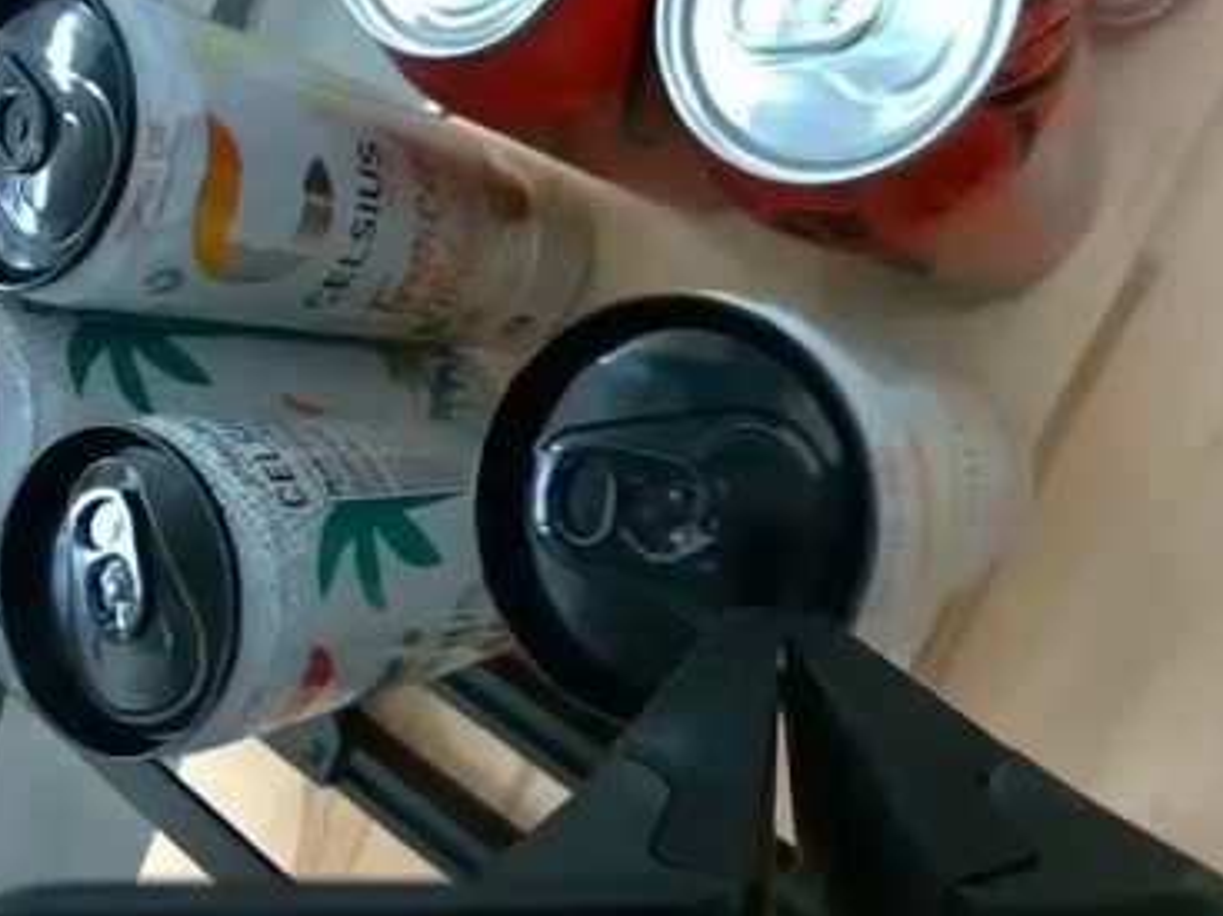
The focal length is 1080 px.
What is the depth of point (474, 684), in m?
0.359
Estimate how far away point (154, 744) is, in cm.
16.8
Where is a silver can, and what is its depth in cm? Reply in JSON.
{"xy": [238, 564], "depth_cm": 16.1}
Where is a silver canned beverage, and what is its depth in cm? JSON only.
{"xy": [161, 174], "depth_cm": 17.2}
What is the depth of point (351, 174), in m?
0.209
